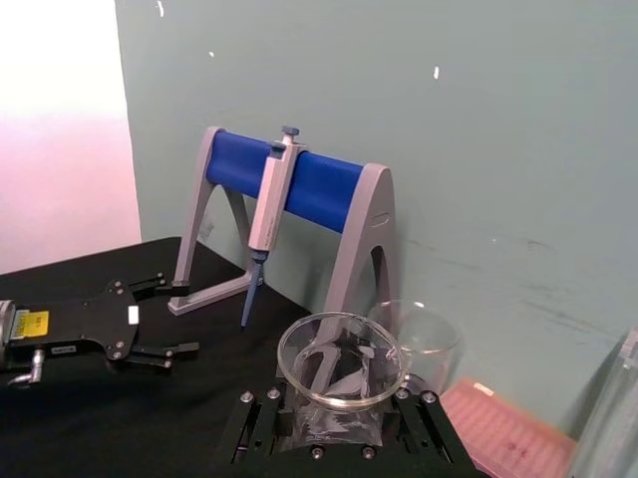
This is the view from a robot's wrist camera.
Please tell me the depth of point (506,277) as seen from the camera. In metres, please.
0.388 metres

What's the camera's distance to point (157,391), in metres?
0.443 metres

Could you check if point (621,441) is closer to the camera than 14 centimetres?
no

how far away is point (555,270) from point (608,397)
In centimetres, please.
12.0 centimetres

